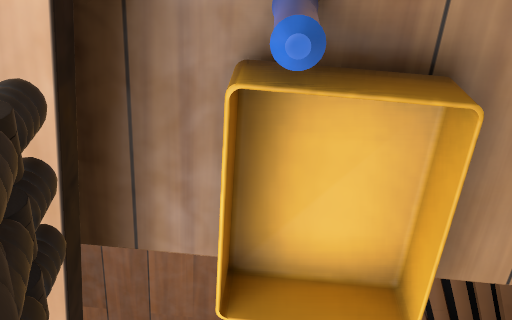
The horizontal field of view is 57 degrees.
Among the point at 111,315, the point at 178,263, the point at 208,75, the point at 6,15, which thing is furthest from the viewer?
the point at 111,315

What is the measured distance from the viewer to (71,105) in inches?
8.99

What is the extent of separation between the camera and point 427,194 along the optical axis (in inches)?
11.84

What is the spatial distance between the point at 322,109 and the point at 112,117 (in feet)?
0.435

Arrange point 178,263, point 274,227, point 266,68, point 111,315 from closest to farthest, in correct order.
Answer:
1. point 266,68
2. point 274,227
3. point 178,263
4. point 111,315

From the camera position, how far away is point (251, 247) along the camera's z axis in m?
0.339

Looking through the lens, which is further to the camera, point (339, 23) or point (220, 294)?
point (220, 294)

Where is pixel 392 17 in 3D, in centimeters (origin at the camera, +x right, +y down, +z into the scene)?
(7.6, -7.9, 26.6)

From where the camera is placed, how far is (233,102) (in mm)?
261

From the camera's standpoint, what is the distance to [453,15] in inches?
10.37

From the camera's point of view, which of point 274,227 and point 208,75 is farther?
point 274,227

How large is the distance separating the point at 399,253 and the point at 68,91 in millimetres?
239

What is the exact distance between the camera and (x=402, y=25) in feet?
0.877

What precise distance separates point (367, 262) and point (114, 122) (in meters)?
0.198

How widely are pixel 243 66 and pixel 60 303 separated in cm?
16.7

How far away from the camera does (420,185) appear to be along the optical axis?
0.308m

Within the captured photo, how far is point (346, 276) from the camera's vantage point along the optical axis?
34.5cm

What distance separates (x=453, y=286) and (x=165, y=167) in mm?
676

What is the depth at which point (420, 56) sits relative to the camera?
0.274 m

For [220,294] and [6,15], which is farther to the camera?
[220,294]

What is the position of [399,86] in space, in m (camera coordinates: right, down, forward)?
(0.076, -0.039, 0.251)

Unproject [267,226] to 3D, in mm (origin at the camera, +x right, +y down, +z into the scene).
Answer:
(8, 46, 330)

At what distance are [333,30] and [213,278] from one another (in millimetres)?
1179
